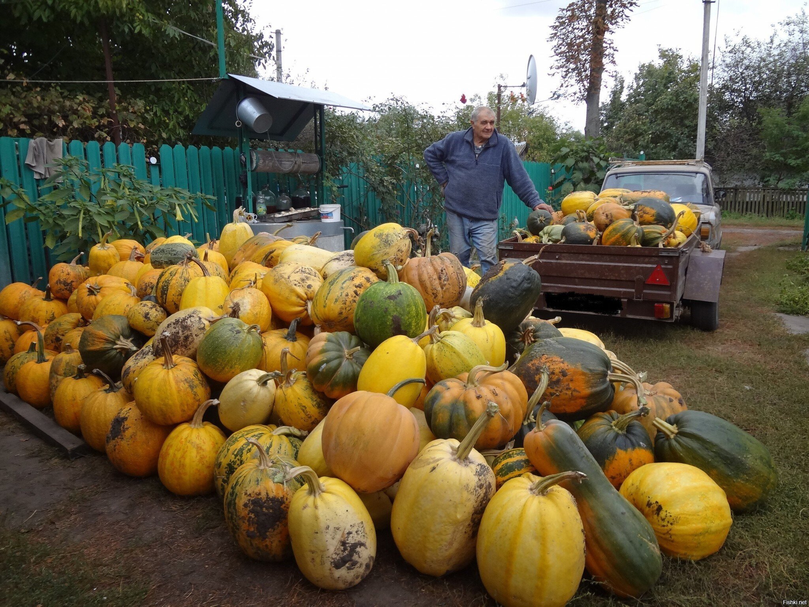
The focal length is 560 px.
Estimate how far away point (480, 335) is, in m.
2.93
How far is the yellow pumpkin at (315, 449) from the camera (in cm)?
246.7
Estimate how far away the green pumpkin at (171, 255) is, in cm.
408.6
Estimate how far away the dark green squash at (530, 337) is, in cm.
332.4
